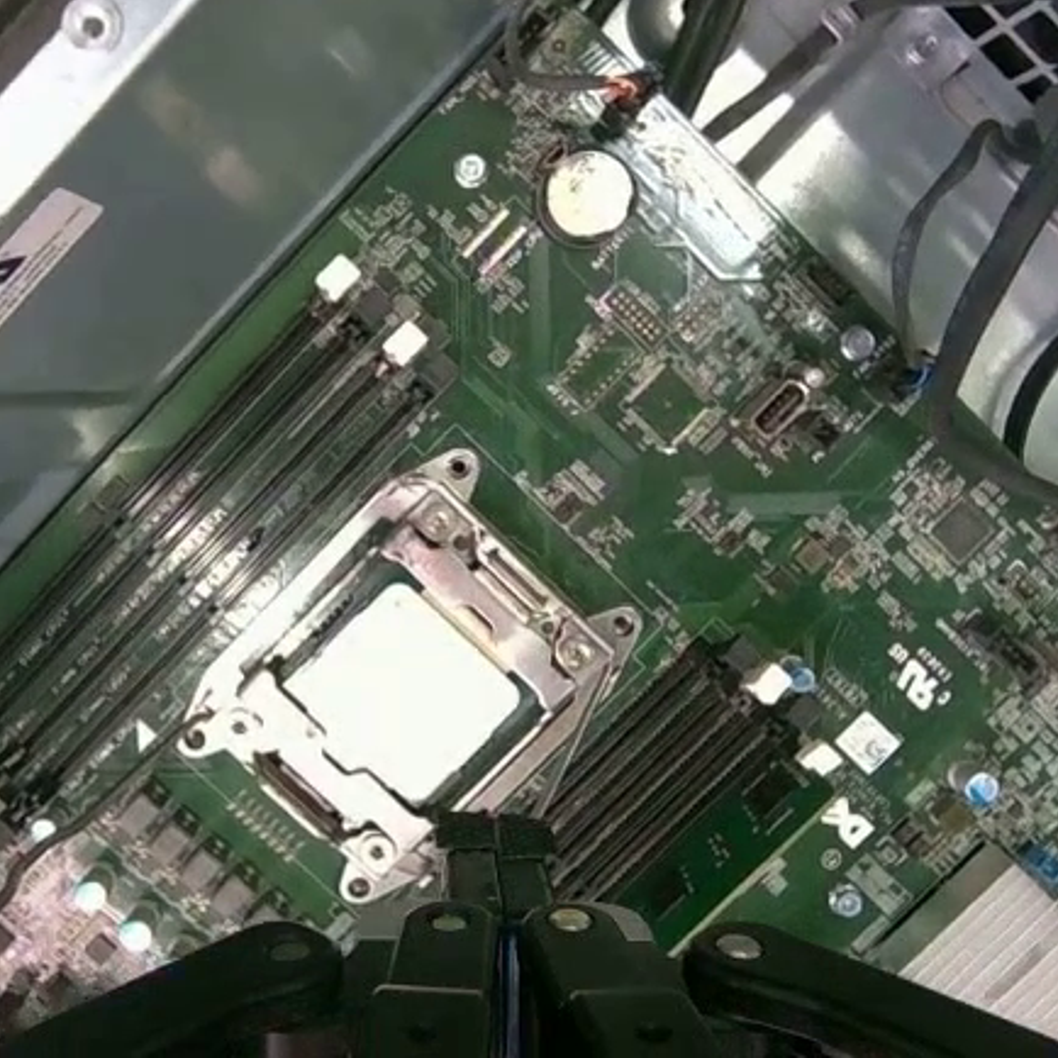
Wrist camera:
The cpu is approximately 4cm in width.
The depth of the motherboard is 24cm.
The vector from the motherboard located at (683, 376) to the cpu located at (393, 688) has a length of 10cm.
